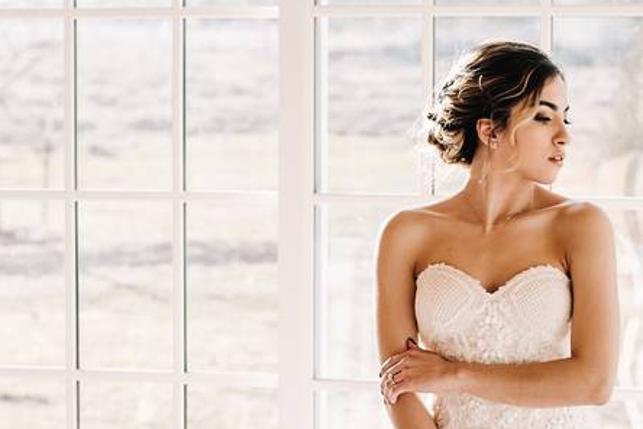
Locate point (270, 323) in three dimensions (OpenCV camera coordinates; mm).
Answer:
(-115, 243, 3306)

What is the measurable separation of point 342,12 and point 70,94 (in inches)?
25.1

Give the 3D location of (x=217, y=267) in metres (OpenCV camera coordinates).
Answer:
(-0.23, 0.12, 3.29)

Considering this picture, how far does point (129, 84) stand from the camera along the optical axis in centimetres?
331

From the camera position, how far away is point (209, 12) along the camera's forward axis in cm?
325

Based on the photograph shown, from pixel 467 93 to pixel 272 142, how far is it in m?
0.73

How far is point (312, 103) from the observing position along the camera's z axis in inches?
125

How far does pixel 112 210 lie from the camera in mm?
3305

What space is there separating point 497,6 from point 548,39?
0.41 ft

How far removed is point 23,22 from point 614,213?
137cm

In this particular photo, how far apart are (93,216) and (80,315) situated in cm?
23

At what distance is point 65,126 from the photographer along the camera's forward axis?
3.30 m

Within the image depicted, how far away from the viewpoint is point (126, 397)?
10.9ft

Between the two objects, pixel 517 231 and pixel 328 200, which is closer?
pixel 517 231

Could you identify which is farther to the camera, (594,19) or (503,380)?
(594,19)

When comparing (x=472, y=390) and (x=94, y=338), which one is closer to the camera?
(x=472, y=390)

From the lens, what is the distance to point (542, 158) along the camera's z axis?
2644 millimetres

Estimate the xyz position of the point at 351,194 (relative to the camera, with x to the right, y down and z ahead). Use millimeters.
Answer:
(63, -42, 3188)

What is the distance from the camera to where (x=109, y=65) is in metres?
3.31

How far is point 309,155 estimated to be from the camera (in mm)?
3173

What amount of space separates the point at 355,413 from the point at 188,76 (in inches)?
32.5
